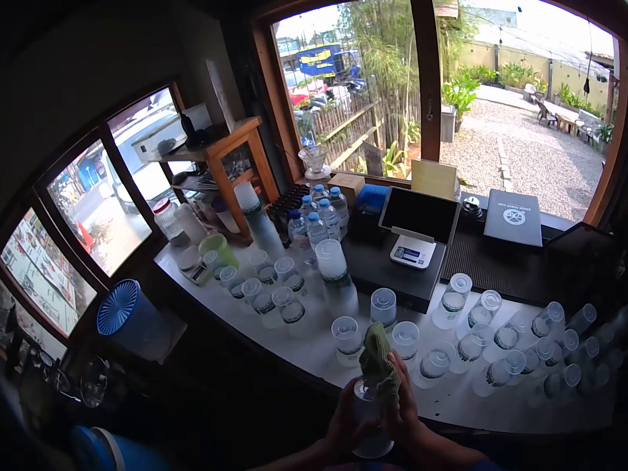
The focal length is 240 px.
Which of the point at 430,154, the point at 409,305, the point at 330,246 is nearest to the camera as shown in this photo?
the point at 330,246

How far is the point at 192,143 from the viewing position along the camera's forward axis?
83.2cm

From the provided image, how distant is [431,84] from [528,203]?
64.1 cm

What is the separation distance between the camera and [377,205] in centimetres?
77.0

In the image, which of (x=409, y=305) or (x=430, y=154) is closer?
(x=409, y=305)

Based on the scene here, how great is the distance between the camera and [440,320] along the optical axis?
599 millimetres

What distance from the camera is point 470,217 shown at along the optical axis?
775 millimetres

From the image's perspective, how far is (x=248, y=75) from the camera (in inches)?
31.76

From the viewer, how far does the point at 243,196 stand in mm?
722

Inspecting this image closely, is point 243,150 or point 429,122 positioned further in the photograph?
point 243,150

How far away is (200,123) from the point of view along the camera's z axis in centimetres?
103.9

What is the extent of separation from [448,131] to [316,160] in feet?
12.772

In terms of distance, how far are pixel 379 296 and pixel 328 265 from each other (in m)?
0.135

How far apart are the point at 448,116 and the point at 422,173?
373.7 centimetres

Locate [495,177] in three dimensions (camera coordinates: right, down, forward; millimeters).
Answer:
(2591, -834, 2687)

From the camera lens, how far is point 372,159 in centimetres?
105.3

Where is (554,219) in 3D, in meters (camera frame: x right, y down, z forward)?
(1.018, -0.061, 0.638)

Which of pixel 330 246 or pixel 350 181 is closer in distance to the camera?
pixel 330 246

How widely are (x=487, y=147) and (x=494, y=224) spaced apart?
3979mm

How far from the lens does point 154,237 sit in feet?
3.884

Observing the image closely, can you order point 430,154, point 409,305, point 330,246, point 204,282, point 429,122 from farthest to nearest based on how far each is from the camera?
point 204,282 > point 430,154 > point 429,122 > point 409,305 > point 330,246

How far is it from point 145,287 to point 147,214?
16.48 inches

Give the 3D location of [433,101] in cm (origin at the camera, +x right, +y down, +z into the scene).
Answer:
(39.4, -45.3, 64.9)
